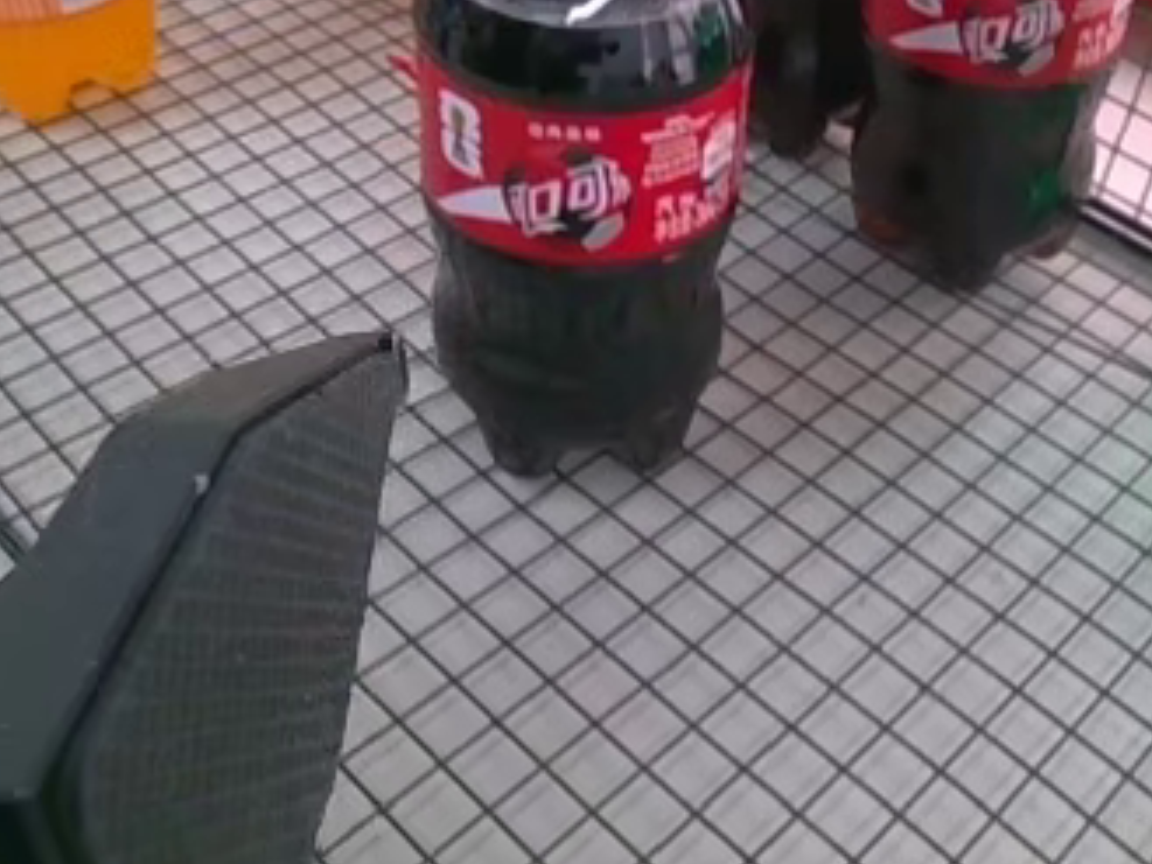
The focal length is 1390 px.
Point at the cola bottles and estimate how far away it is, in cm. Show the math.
Pixel: (576, 127)
Edge pixels: (411, 72), (750, 62)
Size in the image = √((750 - 411)² + (72 - 62)²) = 339 px
Actual size ≈ 6.1 cm
Distance from the camera = focal length × actual size / size in the image = 1390 × 6.1 / 339 = 25.0 cm
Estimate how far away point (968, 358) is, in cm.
34.5
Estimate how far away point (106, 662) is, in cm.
6.0
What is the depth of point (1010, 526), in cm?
30.6
